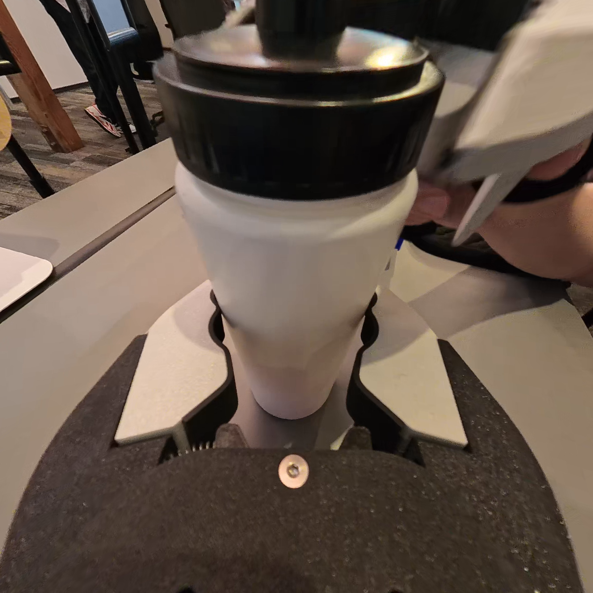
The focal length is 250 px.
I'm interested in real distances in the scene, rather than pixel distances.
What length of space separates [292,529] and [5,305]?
14.35 inches

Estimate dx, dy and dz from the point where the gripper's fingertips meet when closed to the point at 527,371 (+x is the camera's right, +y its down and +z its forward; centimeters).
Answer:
(22.0, 7.9, 9.1)

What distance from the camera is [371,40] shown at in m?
0.052

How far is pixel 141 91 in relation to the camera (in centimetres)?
373.9

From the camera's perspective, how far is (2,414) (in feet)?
0.629

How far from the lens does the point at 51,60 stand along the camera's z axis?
3.284 m

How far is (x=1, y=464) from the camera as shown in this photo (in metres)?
0.171

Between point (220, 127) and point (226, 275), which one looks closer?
point (220, 127)

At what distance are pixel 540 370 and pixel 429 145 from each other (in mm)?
256

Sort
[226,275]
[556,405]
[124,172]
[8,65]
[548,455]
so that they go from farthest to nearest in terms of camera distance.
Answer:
[8,65] → [124,172] → [556,405] → [548,455] → [226,275]

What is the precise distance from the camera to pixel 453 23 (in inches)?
3.87

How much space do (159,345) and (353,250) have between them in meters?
0.069

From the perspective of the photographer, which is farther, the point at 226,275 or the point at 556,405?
the point at 556,405

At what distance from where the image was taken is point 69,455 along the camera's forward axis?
0.054 m

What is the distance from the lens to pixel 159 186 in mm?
444

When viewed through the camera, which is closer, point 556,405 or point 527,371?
point 556,405

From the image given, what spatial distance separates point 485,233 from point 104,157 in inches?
117.72

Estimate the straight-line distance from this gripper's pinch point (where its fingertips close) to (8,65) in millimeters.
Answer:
959

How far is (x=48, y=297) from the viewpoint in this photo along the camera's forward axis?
268mm

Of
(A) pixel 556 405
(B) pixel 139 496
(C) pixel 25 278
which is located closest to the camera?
(B) pixel 139 496

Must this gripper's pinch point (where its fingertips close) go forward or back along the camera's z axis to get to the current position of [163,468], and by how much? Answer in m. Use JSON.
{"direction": "back", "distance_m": 0.095}

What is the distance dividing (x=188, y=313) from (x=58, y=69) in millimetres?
5553

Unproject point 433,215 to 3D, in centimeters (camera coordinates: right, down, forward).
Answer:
(7.2, -4.3, 13.2)

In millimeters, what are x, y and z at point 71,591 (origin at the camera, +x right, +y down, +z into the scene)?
(-33, 43, 36)

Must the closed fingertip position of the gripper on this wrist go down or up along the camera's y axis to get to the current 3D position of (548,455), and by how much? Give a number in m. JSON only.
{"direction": "down", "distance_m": 0.129}

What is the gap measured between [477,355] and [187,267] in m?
0.333

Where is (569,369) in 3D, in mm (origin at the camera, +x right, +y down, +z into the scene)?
(262, 70, 239)
